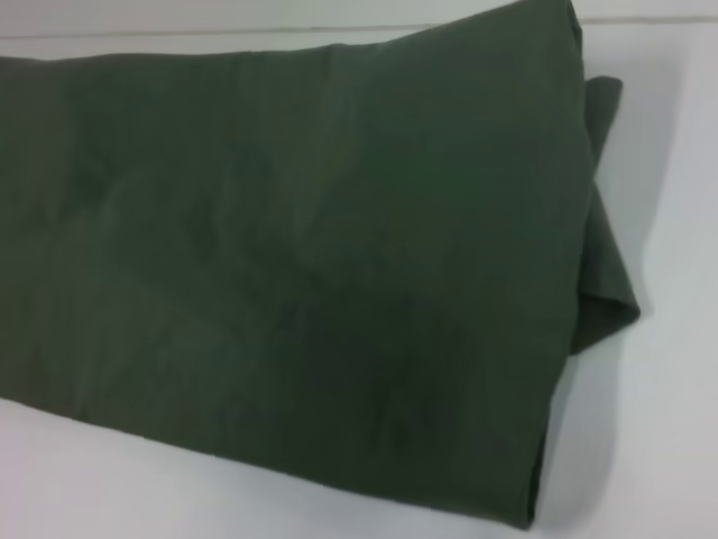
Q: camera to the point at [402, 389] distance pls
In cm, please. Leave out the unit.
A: 28.1
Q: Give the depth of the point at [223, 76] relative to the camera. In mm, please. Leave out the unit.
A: 458
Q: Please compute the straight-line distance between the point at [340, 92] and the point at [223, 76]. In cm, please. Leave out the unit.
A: 10.1
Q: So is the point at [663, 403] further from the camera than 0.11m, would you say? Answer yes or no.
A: Yes.
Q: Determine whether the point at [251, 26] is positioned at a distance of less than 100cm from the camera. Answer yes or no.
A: Yes.
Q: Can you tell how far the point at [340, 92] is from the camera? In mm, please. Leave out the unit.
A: 401
